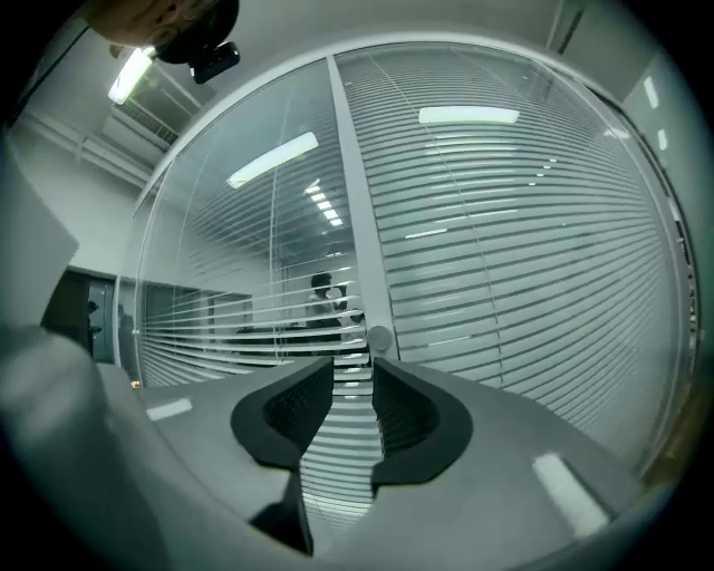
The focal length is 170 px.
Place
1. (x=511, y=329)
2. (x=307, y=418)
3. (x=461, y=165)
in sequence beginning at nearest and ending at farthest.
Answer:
1. (x=307, y=418)
2. (x=511, y=329)
3. (x=461, y=165)

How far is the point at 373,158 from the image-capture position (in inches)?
10.74

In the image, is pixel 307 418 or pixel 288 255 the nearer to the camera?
pixel 307 418

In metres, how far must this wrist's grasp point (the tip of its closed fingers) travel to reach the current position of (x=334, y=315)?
0.147

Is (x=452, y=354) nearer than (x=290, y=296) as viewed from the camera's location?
Yes

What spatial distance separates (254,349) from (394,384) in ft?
0.955

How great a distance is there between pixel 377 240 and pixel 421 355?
16.6 cm

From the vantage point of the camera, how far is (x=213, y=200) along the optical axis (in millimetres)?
380

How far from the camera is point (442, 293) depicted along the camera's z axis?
216 mm

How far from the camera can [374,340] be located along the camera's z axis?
190 millimetres

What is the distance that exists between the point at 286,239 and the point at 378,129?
30.1 cm

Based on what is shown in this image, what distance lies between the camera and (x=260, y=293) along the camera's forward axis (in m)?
0.287

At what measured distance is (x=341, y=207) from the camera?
0.275m

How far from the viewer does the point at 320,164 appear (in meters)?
0.302

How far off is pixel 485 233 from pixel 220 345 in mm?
542

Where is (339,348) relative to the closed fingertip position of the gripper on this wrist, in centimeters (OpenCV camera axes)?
(-2.0, 4.6, 13.4)

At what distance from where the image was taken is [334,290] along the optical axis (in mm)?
257

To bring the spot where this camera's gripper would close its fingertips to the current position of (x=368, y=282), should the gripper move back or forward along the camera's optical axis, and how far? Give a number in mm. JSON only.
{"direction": "forward", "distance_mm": 108}

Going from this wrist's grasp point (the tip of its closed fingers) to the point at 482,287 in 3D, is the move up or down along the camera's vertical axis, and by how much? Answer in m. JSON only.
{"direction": "up", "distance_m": 0.046}

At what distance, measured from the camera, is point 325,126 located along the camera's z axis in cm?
32.1

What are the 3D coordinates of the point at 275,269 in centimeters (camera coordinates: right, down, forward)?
(-15.0, -2.3, 28.8)

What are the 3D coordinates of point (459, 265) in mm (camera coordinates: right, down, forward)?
(142, -23, 216)

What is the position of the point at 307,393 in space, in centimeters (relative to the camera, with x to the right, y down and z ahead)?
(-2.8, 6.2, 8.2)

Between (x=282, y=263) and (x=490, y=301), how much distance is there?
1.099ft

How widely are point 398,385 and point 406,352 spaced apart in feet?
0.480

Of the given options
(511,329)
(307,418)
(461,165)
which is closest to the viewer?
(307,418)

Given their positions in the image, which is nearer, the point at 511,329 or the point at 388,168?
the point at 511,329
